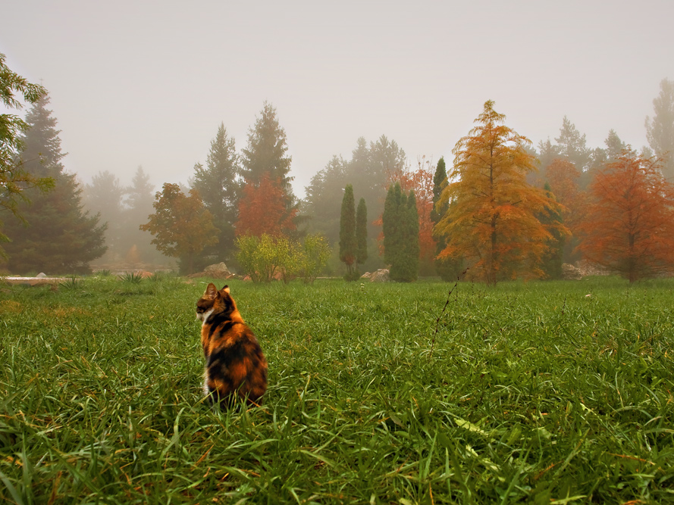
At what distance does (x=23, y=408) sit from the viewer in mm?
2023

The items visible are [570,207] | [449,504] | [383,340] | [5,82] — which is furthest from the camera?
[570,207]

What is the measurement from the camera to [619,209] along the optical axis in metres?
14.5

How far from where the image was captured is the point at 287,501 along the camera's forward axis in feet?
4.37

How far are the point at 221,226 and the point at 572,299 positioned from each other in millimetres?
32835

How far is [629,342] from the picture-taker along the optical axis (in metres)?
3.39

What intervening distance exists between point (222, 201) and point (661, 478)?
129ft

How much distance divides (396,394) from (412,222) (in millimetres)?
21502

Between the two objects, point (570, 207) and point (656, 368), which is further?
point (570, 207)

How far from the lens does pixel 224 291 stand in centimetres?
257

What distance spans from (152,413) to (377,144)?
50543 mm

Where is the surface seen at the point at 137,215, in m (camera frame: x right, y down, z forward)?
(-42.22, -7.89, 71.29)

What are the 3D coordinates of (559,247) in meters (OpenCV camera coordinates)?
(15.43, -0.37, 22.23)

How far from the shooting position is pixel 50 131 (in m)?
34.6

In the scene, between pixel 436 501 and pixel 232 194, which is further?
pixel 232 194

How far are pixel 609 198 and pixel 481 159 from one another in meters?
6.81

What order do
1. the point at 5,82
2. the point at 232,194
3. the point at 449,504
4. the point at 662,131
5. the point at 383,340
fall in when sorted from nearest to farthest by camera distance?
the point at 449,504 < the point at 383,340 < the point at 5,82 < the point at 232,194 < the point at 662,131

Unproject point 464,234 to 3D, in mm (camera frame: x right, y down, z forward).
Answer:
(5488, -783, 13924)

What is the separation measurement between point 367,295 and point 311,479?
7300mm

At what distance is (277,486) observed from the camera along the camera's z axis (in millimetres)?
1434

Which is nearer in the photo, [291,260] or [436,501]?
[436,501]

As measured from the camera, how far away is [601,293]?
950cm

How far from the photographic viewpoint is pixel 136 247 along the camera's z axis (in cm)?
5909
